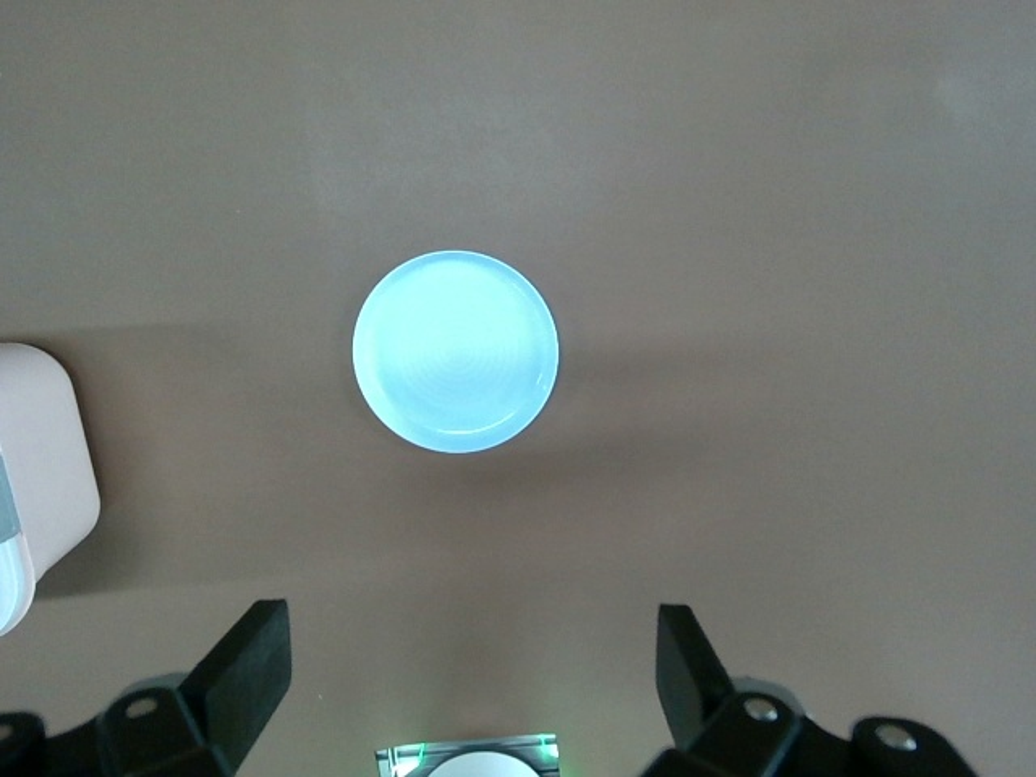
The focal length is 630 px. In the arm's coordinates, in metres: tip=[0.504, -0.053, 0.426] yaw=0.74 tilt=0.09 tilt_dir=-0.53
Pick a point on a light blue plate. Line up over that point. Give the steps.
Light blue plate: pixel (455, 339)
Going straight down, the gripper lands at: (493, 364)
Offset right in the image ≈ -0.035 m
Offset up in the image ≈ 0.024 m
Image right, in the arm's axes = (cos(yaw), sin(yaw)) = (cos(0.74), sin(0.74)) = (0.738, 0.674)
Image up, in the arm's axes = (-sin(yaw), cos(yaw)) = (-0.674, 0.738)
Move = offset right × image right + offset up × image up = -0.035 × (0.738, 0.674) + 0.024 × (-0.674, 0.738) = (-0.042, -0.006) m
Target = tip + move = (0.504, -0.053) + (-0.042, -0.006) = (0.462, -0.059) m
Distance to move = √((-0.042)² + (-0.006)²) = 0.042 m
Lined up already (within 0.02 m)? 0.042 ≥ 0.02, so no
